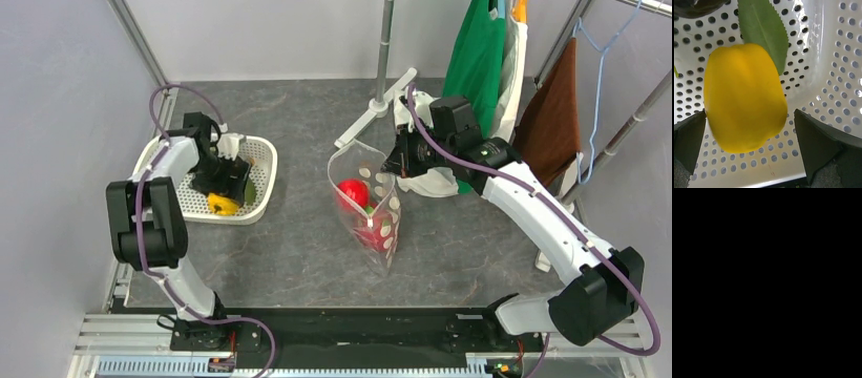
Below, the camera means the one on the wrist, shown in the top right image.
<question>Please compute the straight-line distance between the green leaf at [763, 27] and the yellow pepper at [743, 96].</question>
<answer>The green leaf at [763, 27] and the yellow pepper at [743, 96] sit about 7.1 cm from each other.</answer>
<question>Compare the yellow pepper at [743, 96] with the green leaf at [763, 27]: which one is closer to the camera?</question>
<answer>The nearer to the camera, of the yellow pepper at [743, 96] and the green leaf at [763, 27], is the yellow pepper.</answer>
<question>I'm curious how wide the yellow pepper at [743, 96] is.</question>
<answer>To grasp the yellow pepper at [743, 96], the gripper must open about 6.7 cm.</answer>
